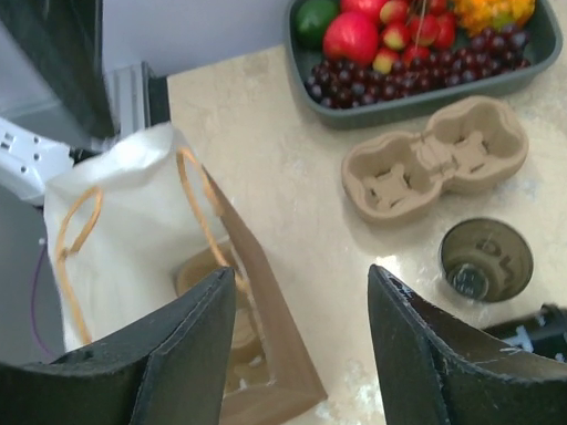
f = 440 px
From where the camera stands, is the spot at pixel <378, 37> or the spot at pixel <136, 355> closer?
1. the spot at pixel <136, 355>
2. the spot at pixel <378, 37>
1.
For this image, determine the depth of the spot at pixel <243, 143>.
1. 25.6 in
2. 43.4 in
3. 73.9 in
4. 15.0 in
1.
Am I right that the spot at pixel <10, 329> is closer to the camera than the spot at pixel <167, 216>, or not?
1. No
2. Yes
1.
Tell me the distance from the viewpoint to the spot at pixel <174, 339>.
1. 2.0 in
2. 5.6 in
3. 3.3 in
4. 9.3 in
3.
